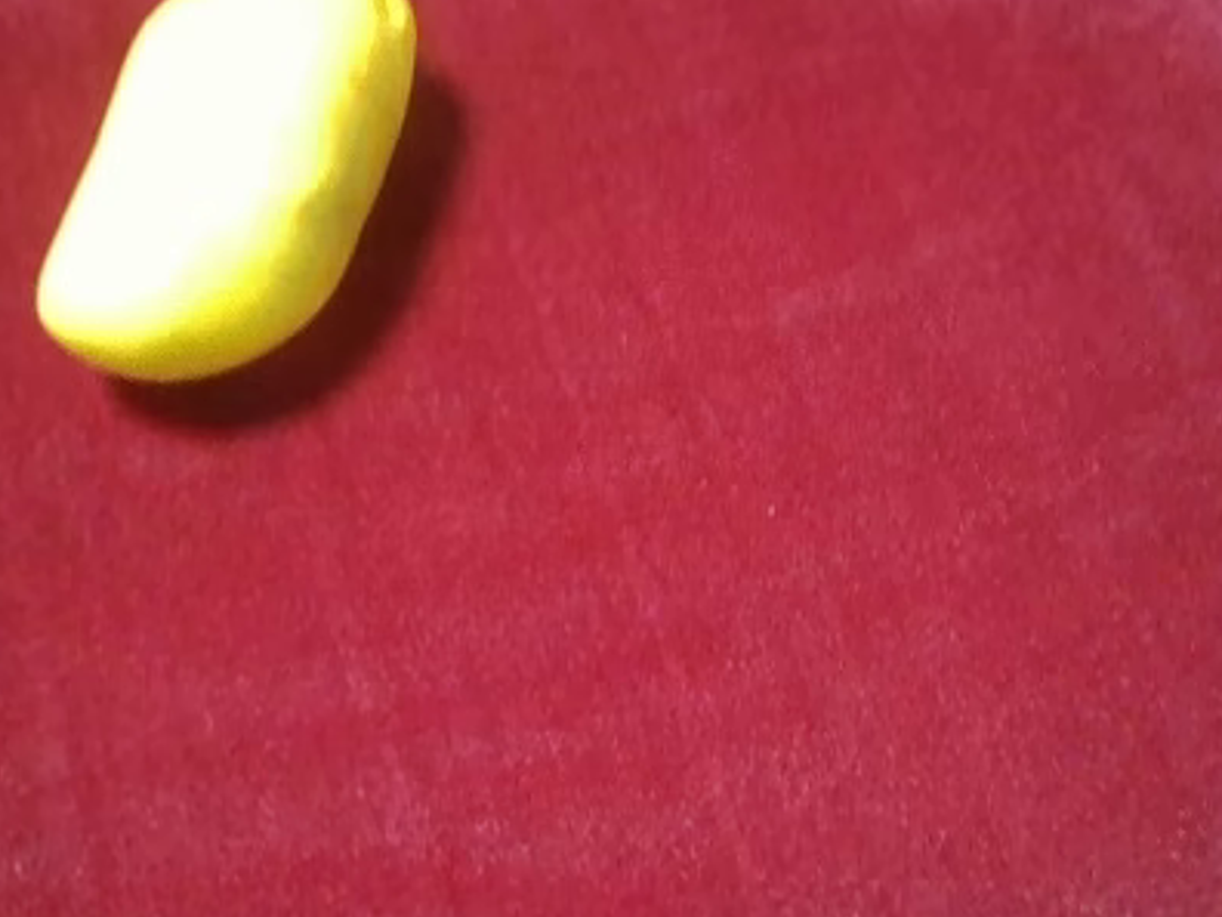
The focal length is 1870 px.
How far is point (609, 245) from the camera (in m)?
0.462
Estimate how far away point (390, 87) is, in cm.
44.0
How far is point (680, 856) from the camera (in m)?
0.386
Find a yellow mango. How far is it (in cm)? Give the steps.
Position in the image: (239, 159)
Opposite edges: (106, 112), (365, 215)
Span in pixels = √((365 - 106)² + (215 - 112)²) = 279 px
Actual span ≈ 6.1 cm
Depth = focal length · actual span / span in pixels = 1870 · 6.1 / 279 = 40.9 cm
